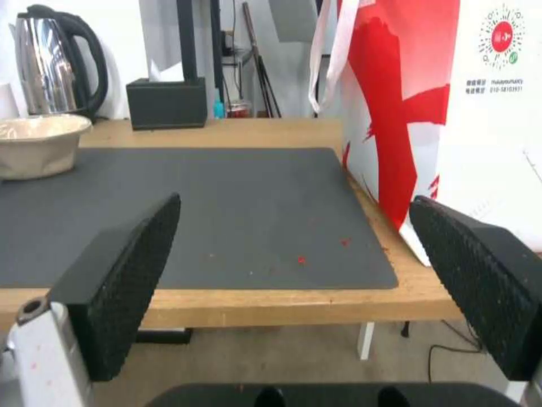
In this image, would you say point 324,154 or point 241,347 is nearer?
point 324,154

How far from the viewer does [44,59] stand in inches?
26.89

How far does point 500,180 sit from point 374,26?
185 mm

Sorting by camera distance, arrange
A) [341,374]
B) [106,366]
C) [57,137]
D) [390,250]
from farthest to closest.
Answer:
[341,374] > [57,137] > [390,250] > [106,366]

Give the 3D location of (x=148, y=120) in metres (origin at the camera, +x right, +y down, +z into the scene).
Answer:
(-0.352, -0.177, 0.769)

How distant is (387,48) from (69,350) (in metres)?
0.330

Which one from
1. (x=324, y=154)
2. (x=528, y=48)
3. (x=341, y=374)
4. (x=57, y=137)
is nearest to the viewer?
(x=528, y=48)

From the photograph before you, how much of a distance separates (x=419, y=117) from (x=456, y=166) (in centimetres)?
5.5

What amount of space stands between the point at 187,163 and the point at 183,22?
0.484 meters

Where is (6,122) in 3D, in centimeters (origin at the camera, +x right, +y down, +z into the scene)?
(-53.5, -12.2, 53.9)

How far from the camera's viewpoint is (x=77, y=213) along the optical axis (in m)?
0.410

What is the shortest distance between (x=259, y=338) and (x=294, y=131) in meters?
0.794

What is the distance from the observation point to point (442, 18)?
258mm

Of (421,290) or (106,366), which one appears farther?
(421,290)

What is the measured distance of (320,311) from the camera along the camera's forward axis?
0.279m

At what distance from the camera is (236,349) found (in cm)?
121.2

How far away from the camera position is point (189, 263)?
324mm

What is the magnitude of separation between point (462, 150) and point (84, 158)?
68.3cm

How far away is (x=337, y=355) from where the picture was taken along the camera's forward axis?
1.223 m

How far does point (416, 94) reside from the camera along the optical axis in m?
0.287

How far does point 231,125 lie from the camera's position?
84.4cm

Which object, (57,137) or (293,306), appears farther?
(57,137)

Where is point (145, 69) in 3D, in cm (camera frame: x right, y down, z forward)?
(-39.2, -30.9, 83.5)
